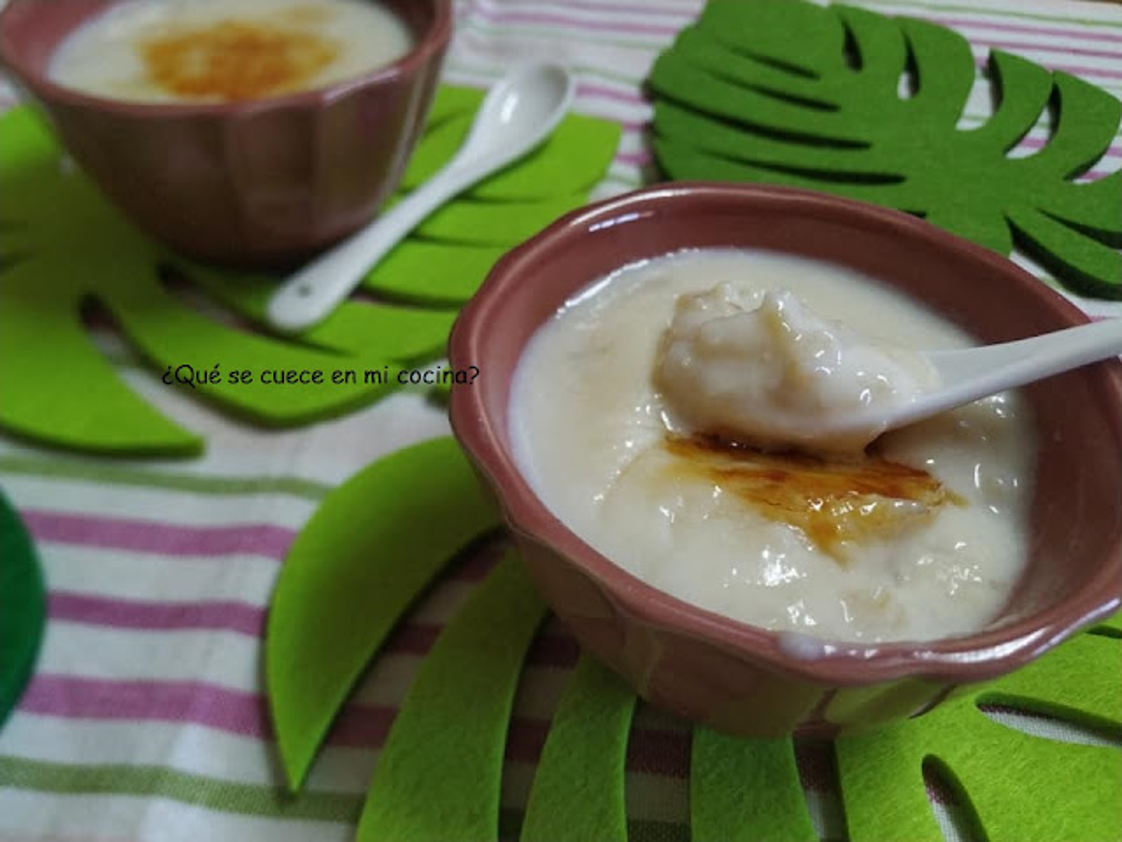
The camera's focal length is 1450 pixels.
What's farther from the viewpoint: the white plastic spoon at (475, 160) or the rice pudding at (770, 502)? I think the white plastic spoon.
Find the distance between the caramelized sugar topping at (817, 490) and the camera. Measure in millimetres. Around 250 mm.
how far is it the rice pudding at (770, 502) to the white plastic spoon at (475, 160)
Measure in millimetres. I get 176 mm.
Distance of the spoon handle at (360, 253) from the lens in millimetres? Somewhere near 357 mm.
